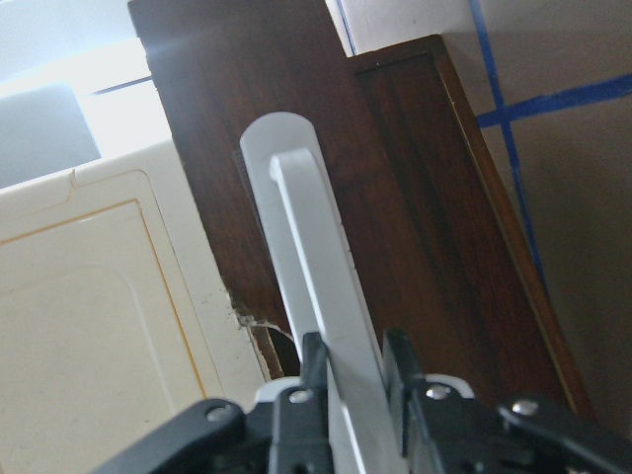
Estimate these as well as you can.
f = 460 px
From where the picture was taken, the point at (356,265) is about 22.8 centimeters away.
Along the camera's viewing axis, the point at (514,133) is 30.5 centimeters out.
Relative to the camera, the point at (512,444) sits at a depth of 10.0 centimeters.
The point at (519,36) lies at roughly 26.9 centimeters from the camera.
